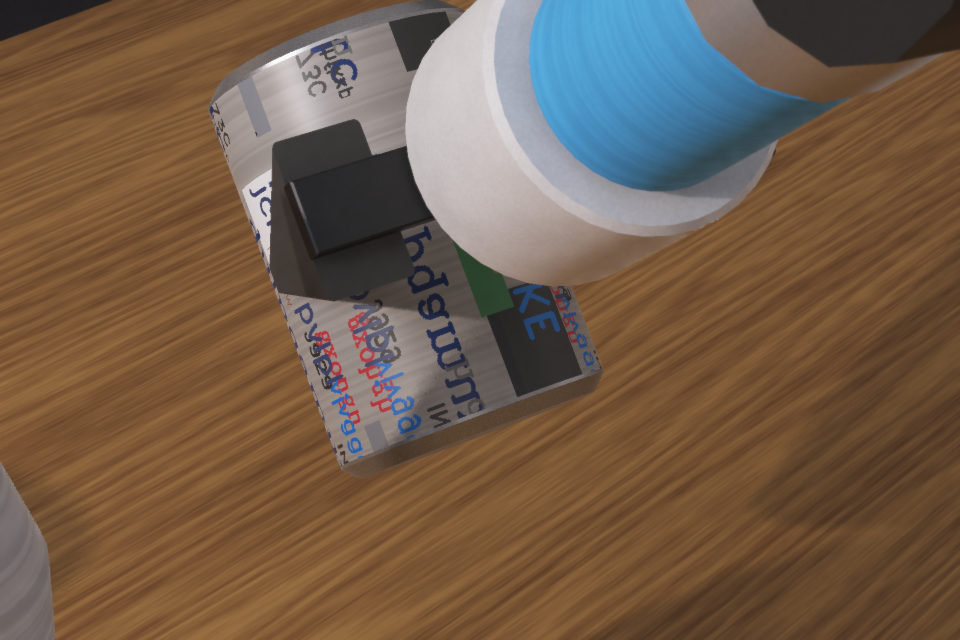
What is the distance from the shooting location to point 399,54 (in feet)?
1.842

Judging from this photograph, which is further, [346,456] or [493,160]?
[346,456]

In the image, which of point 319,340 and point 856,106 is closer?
point 319,340

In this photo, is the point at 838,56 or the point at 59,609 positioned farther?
the point at 59,609

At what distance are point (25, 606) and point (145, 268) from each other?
1.322 ft

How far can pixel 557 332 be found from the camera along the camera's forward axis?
1.859ft

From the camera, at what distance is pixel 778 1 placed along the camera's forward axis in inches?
12.85

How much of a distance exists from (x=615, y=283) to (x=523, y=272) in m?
0.370

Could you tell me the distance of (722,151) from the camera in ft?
1.364

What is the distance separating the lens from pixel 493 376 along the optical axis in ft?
1.817

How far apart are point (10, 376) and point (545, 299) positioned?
281mm

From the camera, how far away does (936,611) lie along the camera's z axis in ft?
2.250

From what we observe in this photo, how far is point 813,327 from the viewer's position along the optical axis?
2.718 ft

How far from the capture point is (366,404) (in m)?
0.561

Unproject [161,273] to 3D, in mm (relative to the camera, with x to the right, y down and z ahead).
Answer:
(-121, -18, 846)

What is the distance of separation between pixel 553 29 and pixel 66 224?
0.481 meters

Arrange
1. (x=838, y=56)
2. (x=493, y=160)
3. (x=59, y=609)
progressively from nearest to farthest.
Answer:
(x=838, y=56) < (x=493, y=160) < (x=59, y=609)

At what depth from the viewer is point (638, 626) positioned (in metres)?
0.675

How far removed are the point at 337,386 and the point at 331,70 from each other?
8.0 cm

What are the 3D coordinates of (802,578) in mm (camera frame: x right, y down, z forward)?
(101, 81, 698)

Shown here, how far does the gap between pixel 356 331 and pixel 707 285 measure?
31.6 cm

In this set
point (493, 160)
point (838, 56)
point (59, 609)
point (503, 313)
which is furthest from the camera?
point (59, 609)

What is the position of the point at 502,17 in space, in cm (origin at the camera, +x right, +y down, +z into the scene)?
(0.4, -6.0, 44.3)
